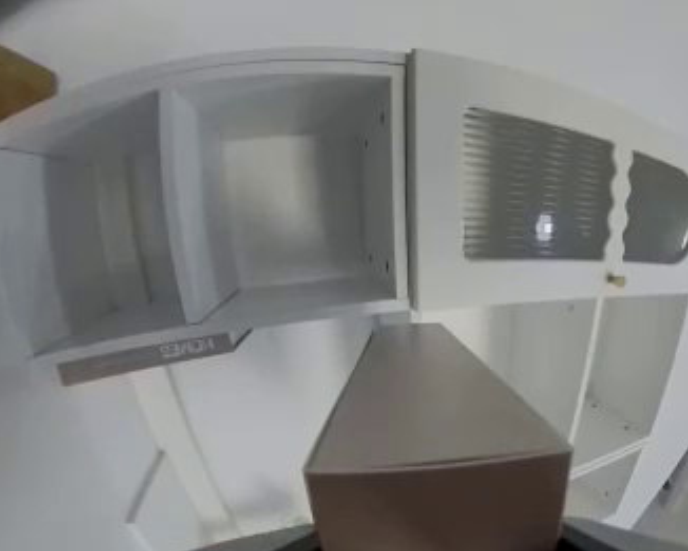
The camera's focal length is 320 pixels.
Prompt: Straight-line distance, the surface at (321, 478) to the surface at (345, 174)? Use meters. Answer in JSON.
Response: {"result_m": 0.592}

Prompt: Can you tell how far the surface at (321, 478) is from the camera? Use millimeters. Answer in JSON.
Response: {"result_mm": 58}

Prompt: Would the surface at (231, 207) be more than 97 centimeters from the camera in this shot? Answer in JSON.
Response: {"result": false}

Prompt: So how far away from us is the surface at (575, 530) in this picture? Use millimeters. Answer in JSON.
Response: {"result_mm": 46}

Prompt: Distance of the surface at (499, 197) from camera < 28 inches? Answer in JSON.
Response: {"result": true}

